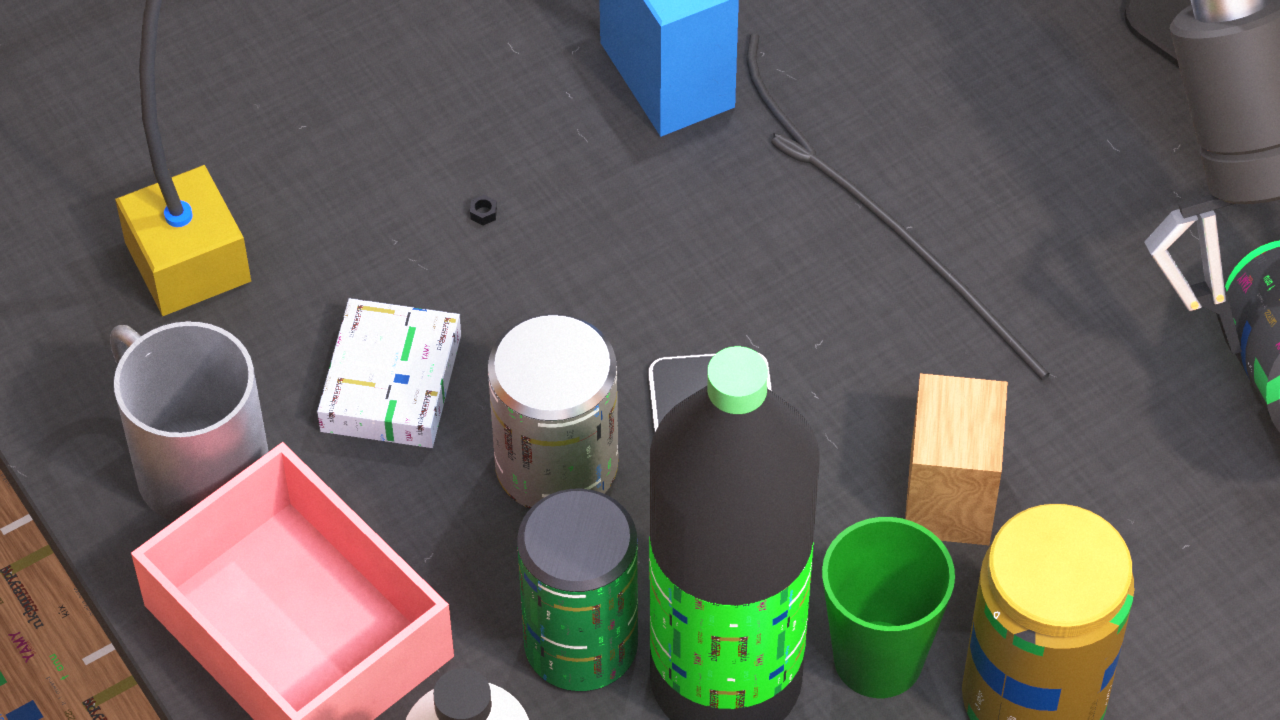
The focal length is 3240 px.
larger camera distance the jar at column 1048, row 618 or the nut at column 481, row 204 ... The nut.
distance from camera to the cup at column 885, row 592 ... 1.86 metres.
the mug at column 186, row 398 z-depth ... 1.95 metres.
the spot at column 958, row 116 depth estimate ... 2.10 metres.
direct distance the mug at column 186, row 398–the cup at column 885, row 592 ... 0.44 metres.
which farther the spot at column 335, row 455 or the spot at column 706, row 486 ... The spot at column 335, row 455.
